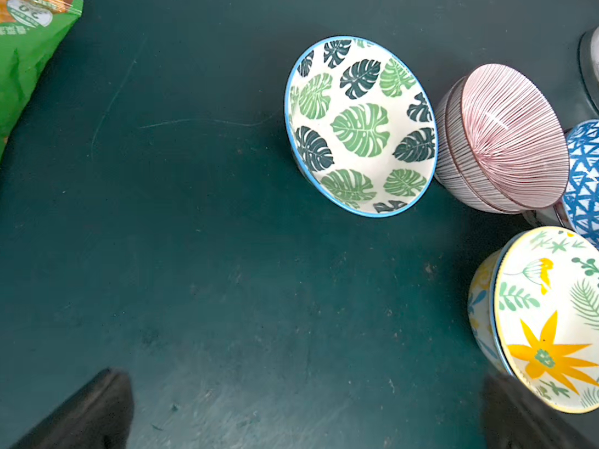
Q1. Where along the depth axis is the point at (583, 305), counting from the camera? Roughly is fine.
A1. 304 mm.

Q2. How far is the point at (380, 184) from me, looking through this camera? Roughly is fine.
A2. 276 mm.

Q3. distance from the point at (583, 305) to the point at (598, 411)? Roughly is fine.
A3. 131 mm.

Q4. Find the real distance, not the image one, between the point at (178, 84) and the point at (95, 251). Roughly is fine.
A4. 116 mm.

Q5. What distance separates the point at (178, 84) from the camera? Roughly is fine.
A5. 253 mm.

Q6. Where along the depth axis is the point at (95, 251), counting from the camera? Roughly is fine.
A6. 224 mm.

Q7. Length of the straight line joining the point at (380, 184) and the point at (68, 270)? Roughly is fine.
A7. 208 mm.

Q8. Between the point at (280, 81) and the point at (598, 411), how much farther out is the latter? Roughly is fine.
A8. 81 mm.

